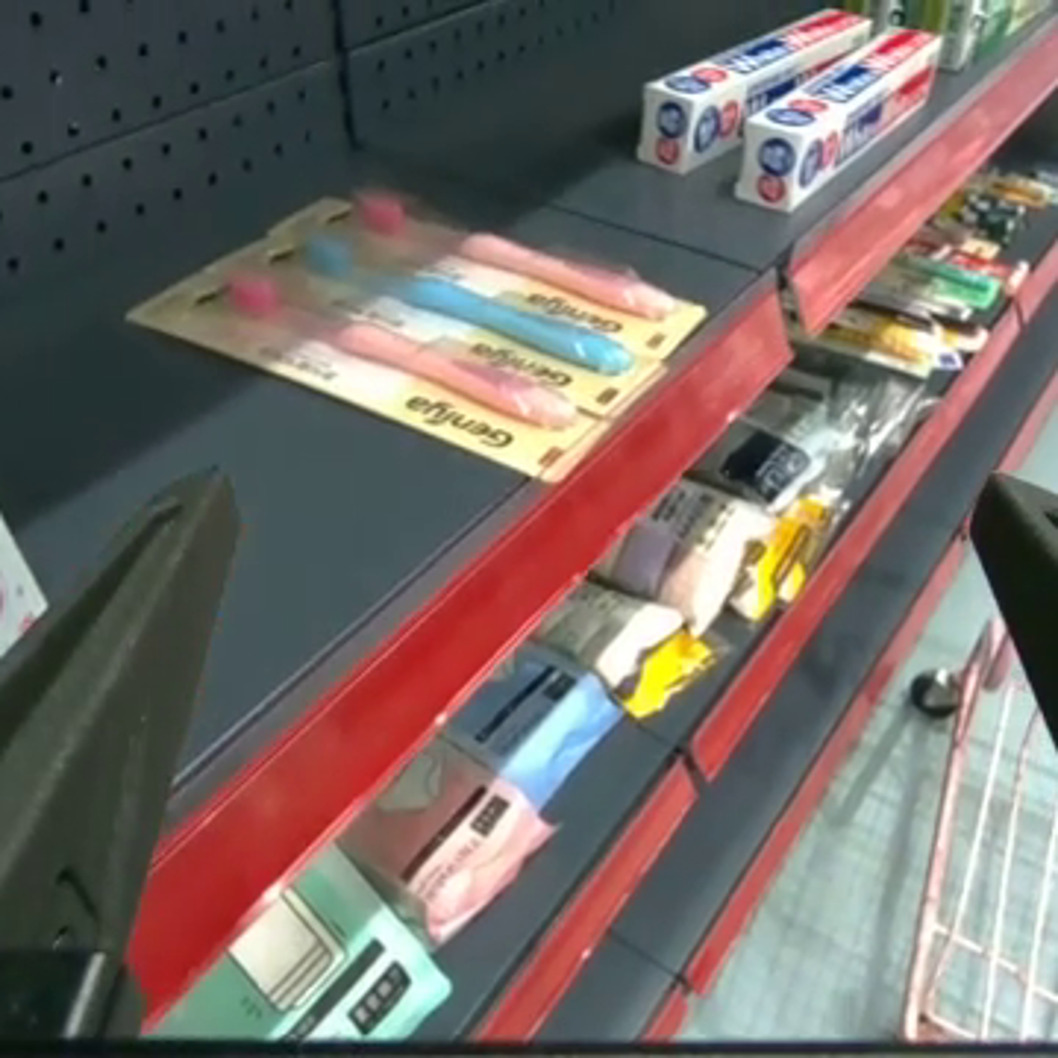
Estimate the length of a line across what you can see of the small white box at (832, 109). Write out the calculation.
True size ≈ 5.0 cm
Edge pixels: (811, 83), (863, 147)
Size in the image = √((863 − 811)² + (147 − 83)²) = 82 px
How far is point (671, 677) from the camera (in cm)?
81.9
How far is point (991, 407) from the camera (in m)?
1.687
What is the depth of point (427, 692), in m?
0.325
